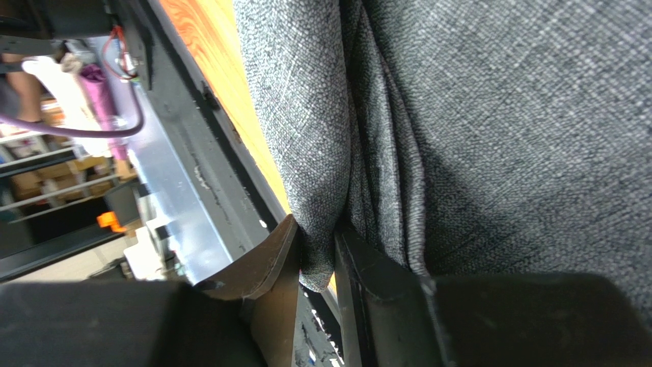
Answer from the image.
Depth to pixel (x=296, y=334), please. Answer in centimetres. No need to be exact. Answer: 26 cm
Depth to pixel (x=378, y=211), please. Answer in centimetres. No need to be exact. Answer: 12 cm
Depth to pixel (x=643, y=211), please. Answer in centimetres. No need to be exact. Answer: 7 cm
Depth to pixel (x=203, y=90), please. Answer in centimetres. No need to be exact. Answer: 27 cm
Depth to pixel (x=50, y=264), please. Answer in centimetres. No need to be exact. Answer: 407 cm
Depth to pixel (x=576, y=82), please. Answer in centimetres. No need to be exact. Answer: 7 cm
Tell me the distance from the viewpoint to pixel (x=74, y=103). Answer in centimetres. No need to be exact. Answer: 71 cm
